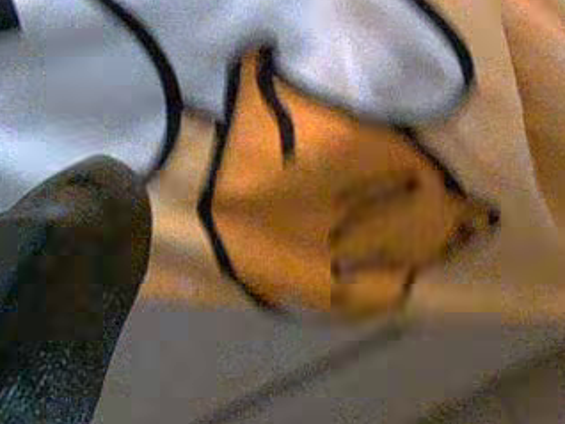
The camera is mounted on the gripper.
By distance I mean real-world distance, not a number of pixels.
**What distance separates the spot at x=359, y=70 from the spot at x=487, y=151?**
Straight line: 6.9 centimeters.

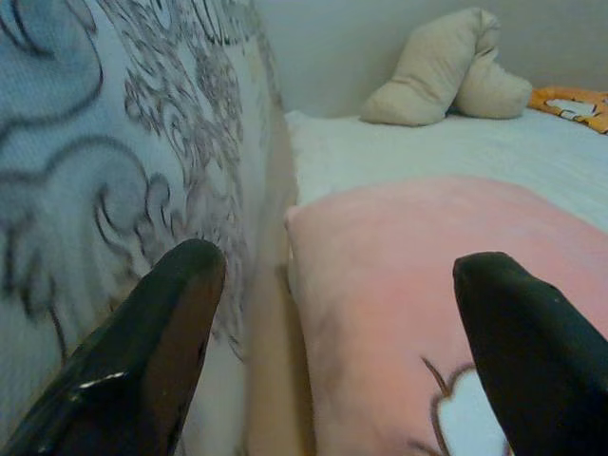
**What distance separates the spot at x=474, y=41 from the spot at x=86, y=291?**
Straight line: 122.3 centimeters.

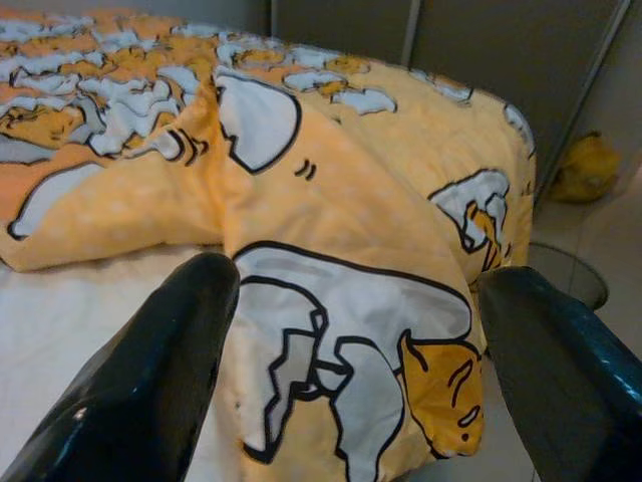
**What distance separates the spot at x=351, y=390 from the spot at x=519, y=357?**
Straight line: 25.0 centimeters.

